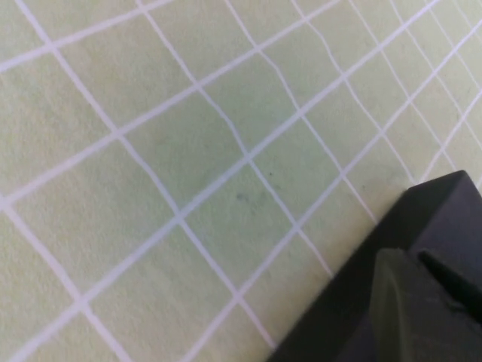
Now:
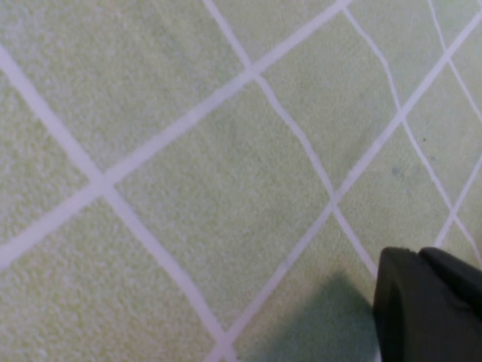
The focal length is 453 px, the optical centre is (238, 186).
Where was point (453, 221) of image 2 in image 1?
[297, 232]
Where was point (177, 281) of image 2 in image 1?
[47, 261]
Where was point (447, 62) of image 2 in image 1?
[300, 118]
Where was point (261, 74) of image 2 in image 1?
[124, 135]
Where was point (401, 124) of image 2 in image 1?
[247, 163]
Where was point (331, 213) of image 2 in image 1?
[177, 224]
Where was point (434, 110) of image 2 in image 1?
[282, 153]
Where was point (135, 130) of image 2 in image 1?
[26, 172]
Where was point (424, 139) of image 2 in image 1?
[270, 174]
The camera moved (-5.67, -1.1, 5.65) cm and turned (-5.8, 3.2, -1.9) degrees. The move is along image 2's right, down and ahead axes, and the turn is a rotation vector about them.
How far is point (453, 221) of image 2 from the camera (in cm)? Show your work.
Match in image 1: (297, 232)
Lens distortion: small
Corrected for the turn = (297, 232) rotated by (5.8, -3.2, 1.9) degrees = (270, 187)
Shift in x = 270 - 453 = -183 px
Pixels from centre = 270 - 238 = 32 px
Depth = (focal length * move right - pixels from centre * move ahead) / shift = (453 * (-5.67) - 32 * 5.65) / (-183) = (-2568.51 - 180.8) / (-183) = -2749.31 / (-183) = 15.0 cm
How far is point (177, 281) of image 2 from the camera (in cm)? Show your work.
Match in image 1: (47, 261)
Lens distortion: small
Corrected for the turn = (47, 261) rotated by (5.8, -3.2, 1.9) degrees = (17, 209)
Shift in x = 17 - 177 = -160 px
Pixels from centre = 17 - 238 = -221 px
Depth = (focal length * move right - pixels from centre * move ahead) / shift = (453 * (-5.67) - (-221) * 5.65) / (-160) = (-2568.51 - (-1248.65)) / (-160) = -1319.86 / (-160) = 8.2 cm
